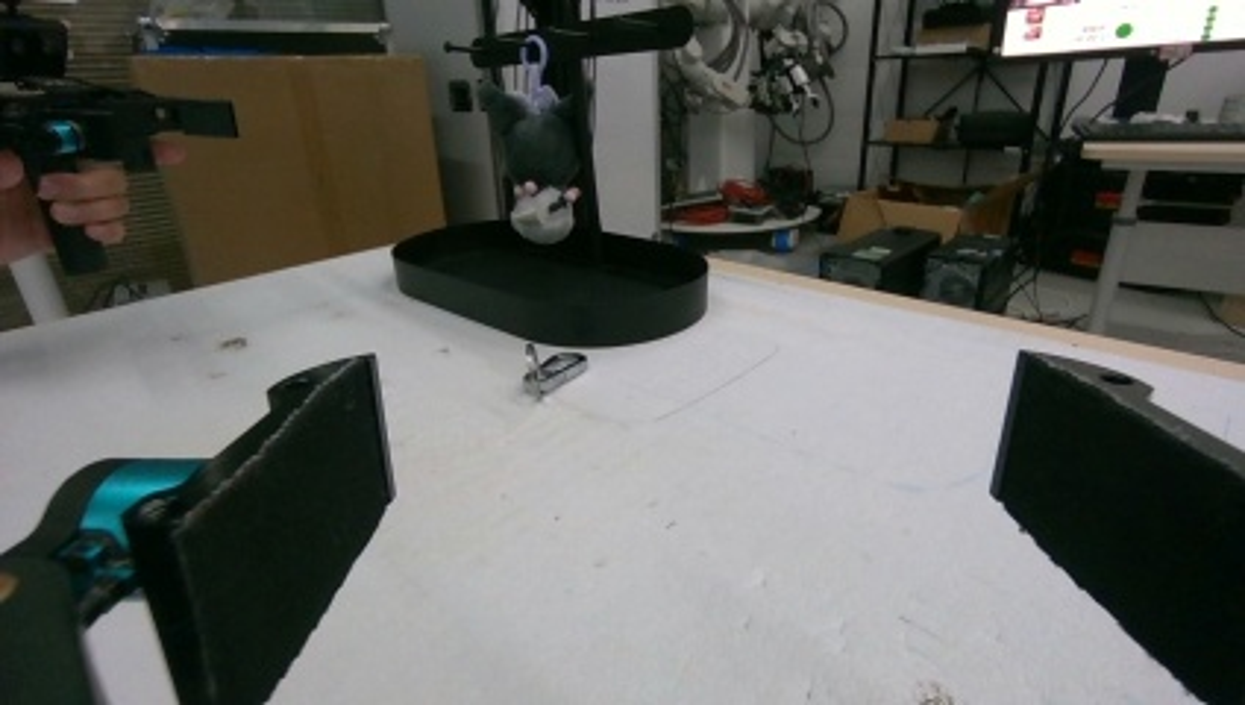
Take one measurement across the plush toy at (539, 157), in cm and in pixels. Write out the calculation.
Physical size ~ 11.4 cm
Edge pixels: (523, 94), (560, 236)
Apparent size = sqrt((560 - 523)**2 + (236 - 94)**2) = 147 px
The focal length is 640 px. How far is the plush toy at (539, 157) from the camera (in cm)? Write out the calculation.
Depth = focal length * physical size / apparent size = 640 * 11.4 / 147 = 49.6 cm
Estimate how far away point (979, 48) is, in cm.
250.5
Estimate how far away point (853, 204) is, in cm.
258.0
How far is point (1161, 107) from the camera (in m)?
2.273
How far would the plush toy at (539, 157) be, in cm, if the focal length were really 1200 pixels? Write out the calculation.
Depth = focal length * physical size / apparent size = 1200 * 11.4 / 147 = 93.1 cm
